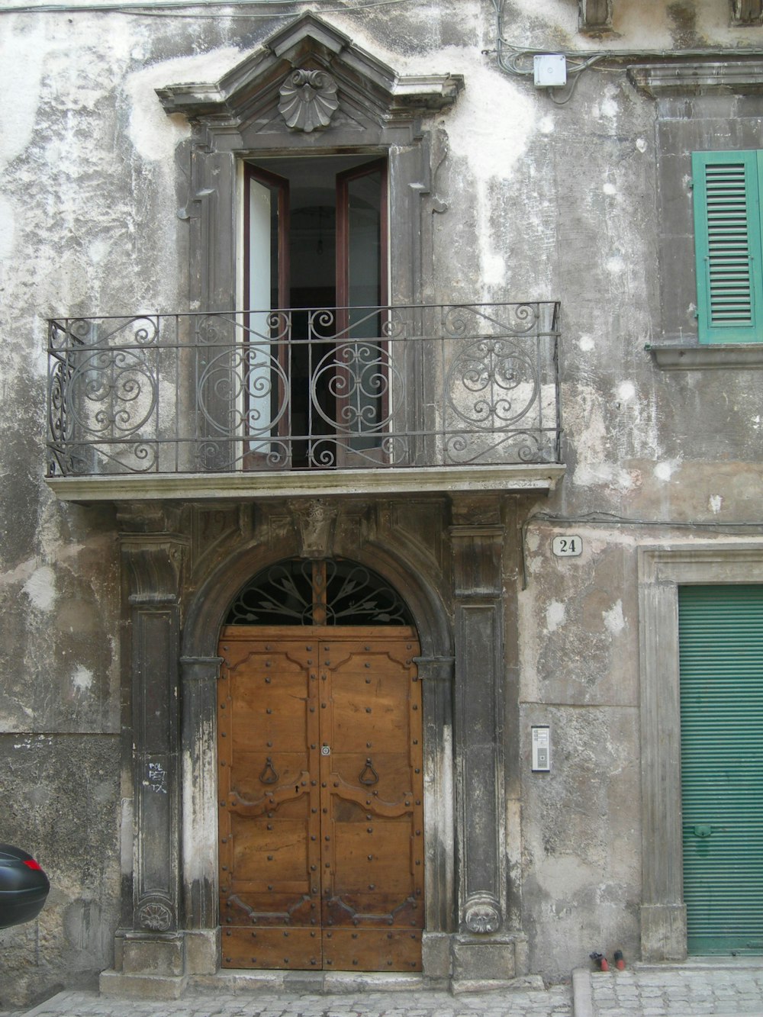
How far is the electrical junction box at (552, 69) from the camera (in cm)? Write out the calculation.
Edge pixels: (550, 54), (550, 87)
True size ≈ 23.6 cm
Apparent size = 87 - 54 = 33 px
Focal length ≈ 1090 px
Distance from the camera = focal length * true size / apparent size = 1090 * 23.6 / 33 = 779.5 cm
